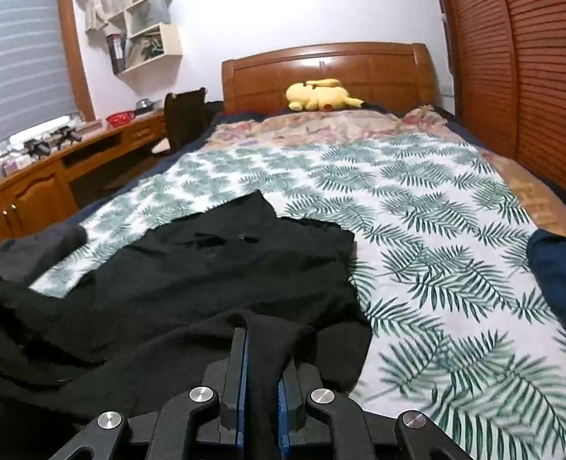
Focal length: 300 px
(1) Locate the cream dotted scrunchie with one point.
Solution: No cream dotted scrunchie in view, so I can't say.
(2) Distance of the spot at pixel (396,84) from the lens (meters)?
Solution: Approx. 1.68 metres
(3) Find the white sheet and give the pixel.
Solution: (436,254)
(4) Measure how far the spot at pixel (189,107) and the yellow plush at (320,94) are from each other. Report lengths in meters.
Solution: Approx. 0.78 metres
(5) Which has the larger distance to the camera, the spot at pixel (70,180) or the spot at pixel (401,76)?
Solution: The spot at pixel (401,76)
